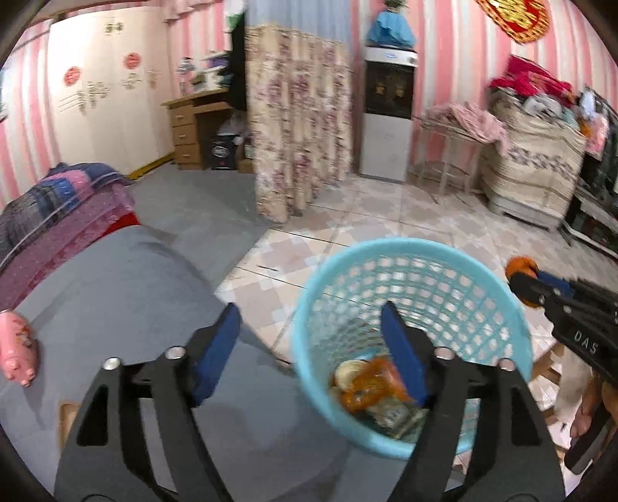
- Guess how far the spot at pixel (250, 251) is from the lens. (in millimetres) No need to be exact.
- roughly 1069 mm
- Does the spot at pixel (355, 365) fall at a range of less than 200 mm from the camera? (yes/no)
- no
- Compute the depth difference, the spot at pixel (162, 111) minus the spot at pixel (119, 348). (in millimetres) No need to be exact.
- roughly 1925 mm
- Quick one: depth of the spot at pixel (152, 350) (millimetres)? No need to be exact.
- roughly 171 mm
